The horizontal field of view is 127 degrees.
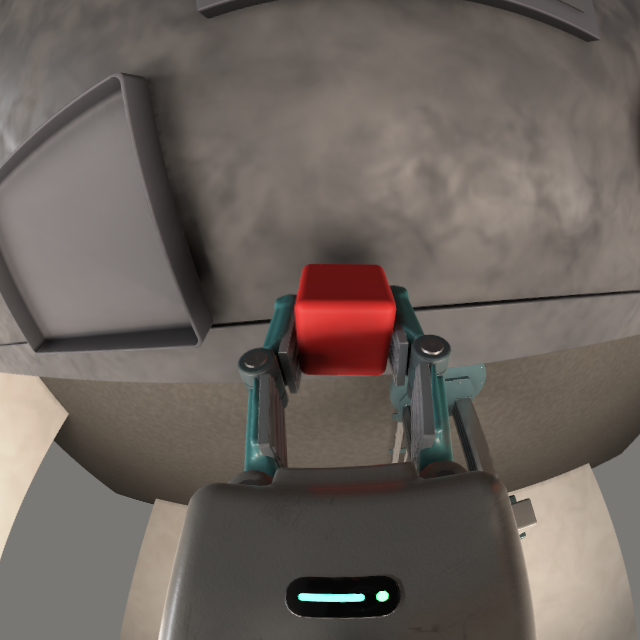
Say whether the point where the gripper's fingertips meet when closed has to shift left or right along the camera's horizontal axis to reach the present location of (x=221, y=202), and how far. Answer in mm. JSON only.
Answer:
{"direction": "left", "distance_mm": 69}

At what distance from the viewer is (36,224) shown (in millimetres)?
150

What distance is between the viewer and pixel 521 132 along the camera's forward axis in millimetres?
116

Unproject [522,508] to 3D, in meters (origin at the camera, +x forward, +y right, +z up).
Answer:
(0.540, 0.559, -0.521)

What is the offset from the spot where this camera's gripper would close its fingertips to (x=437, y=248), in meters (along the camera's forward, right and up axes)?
(0.030, 0.062, 0.048)

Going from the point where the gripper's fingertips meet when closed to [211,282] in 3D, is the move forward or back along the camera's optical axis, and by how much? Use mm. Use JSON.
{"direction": "forward", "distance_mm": 50}

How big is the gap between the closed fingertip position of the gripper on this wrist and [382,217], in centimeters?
7.0

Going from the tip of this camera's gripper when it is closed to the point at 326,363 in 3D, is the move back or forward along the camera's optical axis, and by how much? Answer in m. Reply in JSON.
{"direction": "back", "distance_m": 0.018}

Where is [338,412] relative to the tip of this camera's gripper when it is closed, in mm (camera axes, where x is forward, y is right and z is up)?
(1482, 96, -533)

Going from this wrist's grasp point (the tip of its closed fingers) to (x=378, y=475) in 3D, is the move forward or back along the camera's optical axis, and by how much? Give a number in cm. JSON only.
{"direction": "back", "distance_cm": 8.0}

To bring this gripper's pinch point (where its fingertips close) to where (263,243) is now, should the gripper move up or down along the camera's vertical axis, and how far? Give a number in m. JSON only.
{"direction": "up", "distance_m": 0.050}

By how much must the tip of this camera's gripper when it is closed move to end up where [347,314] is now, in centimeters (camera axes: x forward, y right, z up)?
(-3.2, -0.1, 0.5)

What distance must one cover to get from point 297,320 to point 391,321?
0.115 feet

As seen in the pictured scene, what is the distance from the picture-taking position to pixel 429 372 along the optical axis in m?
0.09

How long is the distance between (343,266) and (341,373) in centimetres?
4.7

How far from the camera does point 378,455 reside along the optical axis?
1923 mm

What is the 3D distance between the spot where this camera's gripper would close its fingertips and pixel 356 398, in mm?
1478

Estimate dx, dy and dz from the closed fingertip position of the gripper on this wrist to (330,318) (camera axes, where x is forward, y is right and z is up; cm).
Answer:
(-3.1, -0.7, 0.4)

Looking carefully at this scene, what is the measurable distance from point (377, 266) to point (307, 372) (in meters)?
0.06

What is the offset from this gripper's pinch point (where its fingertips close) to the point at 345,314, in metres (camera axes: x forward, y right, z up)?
(-0.032, -0.002, 0.005)
